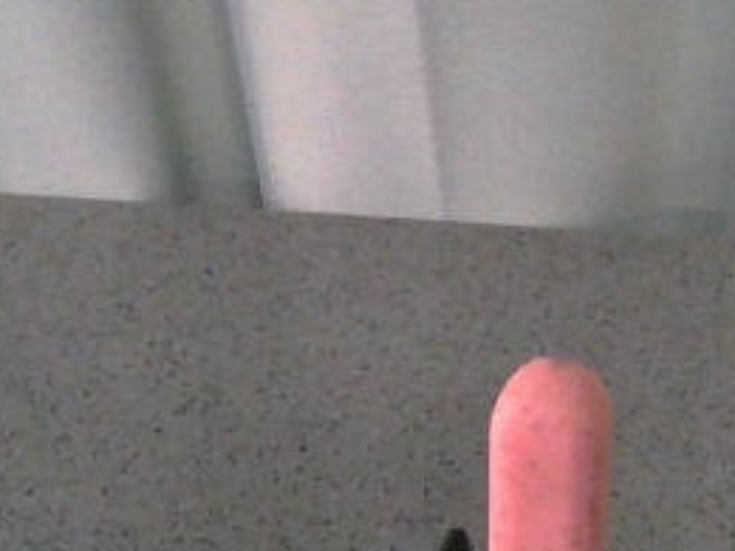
Q: depth from camera for the spot at pixel [210, 199]
A: Approximately 19.4 in.
Q: Check whether the spot at pixel [216, 156] lies at a greater depth than the spot at pixel [394, 86]. Reply YES or NO.
A: YES.
Q: Are the camera and the spot at pixel [580, 134] separated by more than 7 in? Reply YES or NO.
A: YES.
